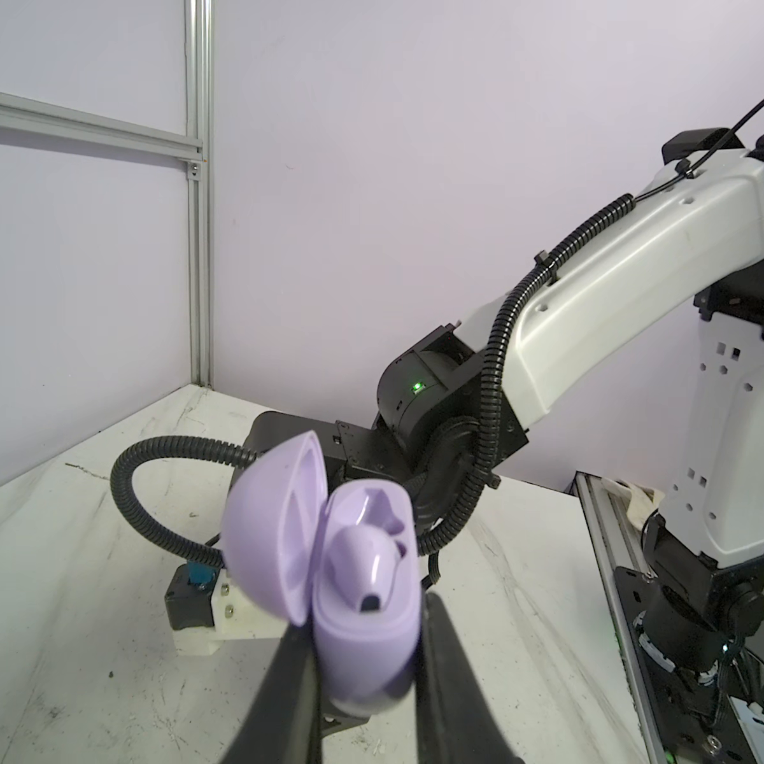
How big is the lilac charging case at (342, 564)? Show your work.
True size ≈ 4.7 cm
Edge pixels: (257, 460), (414, 651)
Apparent size = √((414 - 257)² + (651 - 460)²) = 247 px
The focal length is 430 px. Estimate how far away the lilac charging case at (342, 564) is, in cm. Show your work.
Depth = focal length × true size / apparent size = 430 × 4.7 / 247 = 8.2 cm
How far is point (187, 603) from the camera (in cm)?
27.3
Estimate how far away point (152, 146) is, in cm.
62.2
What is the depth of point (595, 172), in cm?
59.4
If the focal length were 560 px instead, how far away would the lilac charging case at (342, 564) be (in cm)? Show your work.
Depth = focal length × true size / apparent size = 560 × 4.7 / 247 = 10.7 cm
